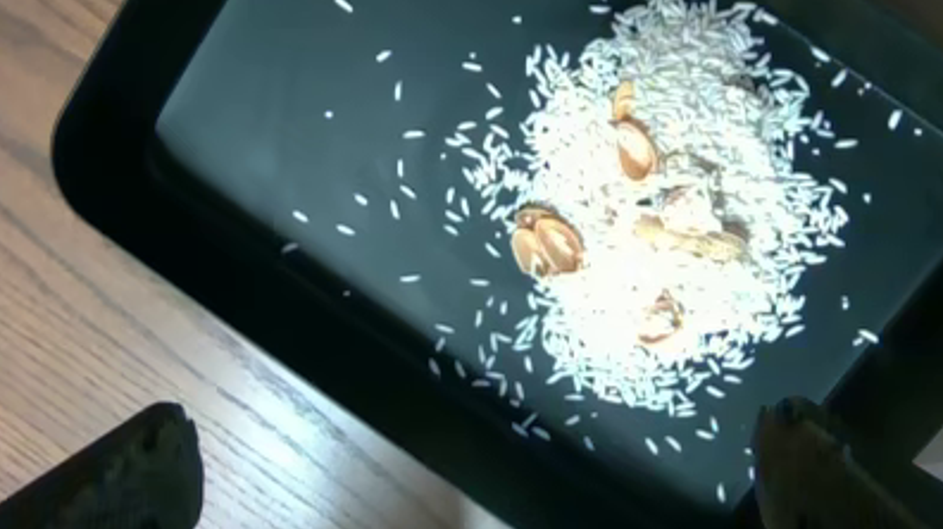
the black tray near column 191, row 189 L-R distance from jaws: left: 4 inches
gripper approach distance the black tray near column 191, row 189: 7 inches
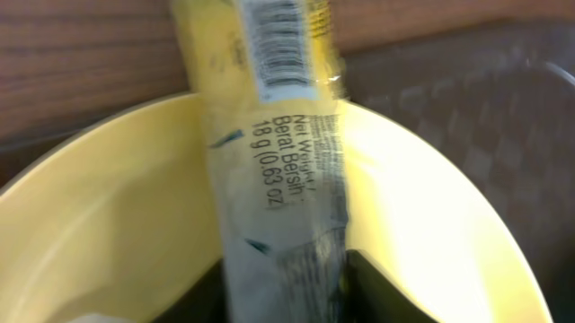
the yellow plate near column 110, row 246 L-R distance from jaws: left: 2 inches
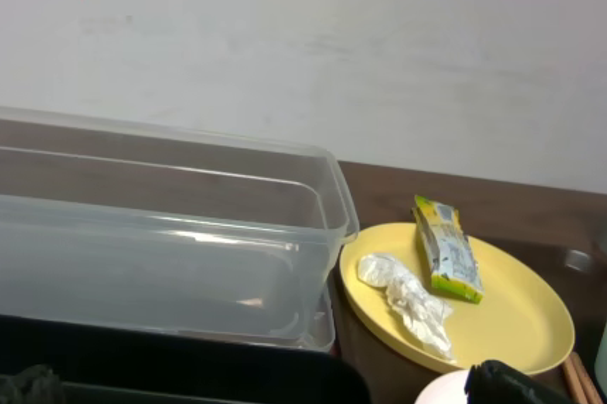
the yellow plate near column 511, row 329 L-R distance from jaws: right: 8 inches
